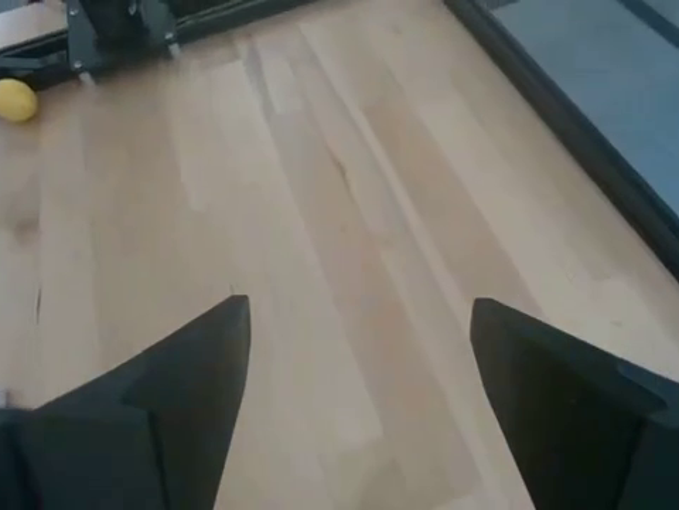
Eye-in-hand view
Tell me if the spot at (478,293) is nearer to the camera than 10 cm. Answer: no
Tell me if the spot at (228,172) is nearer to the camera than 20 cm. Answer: no
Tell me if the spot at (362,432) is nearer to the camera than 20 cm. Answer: no
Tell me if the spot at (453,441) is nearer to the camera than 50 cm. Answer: yes
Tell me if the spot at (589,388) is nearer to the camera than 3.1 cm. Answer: no
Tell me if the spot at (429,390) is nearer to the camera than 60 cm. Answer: yes
